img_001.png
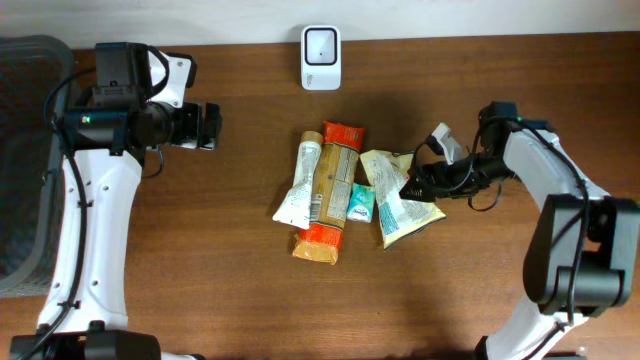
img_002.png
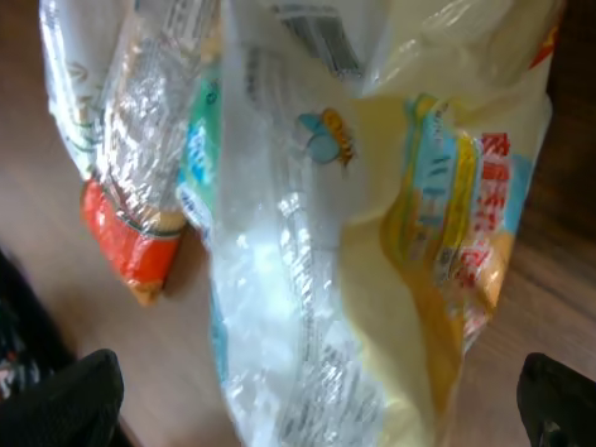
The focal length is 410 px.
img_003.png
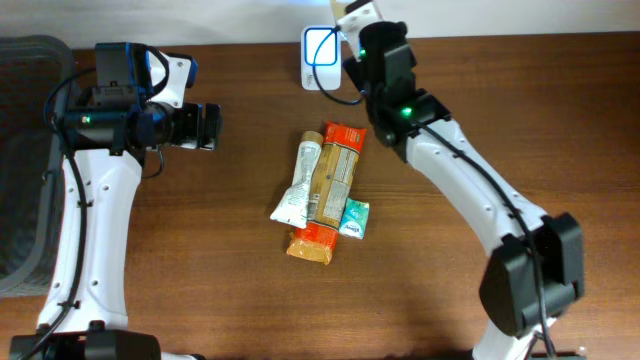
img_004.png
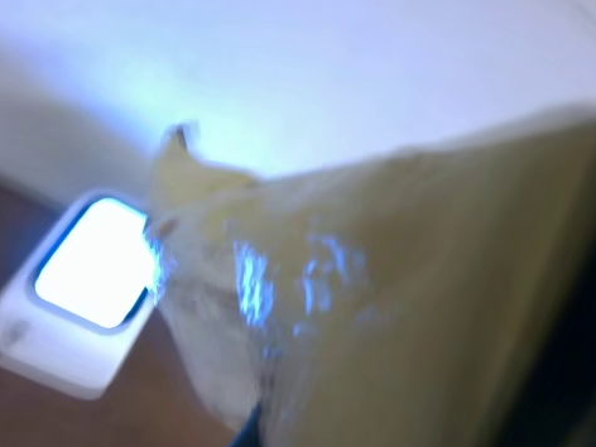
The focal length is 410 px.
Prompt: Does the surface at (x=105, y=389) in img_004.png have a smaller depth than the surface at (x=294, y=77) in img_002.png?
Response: no

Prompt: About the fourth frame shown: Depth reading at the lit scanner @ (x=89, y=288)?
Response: 12.0 inches

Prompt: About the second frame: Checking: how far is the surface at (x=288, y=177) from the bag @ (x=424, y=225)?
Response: 1.5 inches

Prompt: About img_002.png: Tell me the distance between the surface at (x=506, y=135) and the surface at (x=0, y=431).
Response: 4.7 inches

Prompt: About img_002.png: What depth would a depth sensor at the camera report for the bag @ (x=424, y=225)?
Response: 4.0 inches

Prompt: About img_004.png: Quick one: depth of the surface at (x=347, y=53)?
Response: 10.1 inches

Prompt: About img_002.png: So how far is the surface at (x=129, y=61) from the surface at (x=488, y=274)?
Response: 7.2 inches

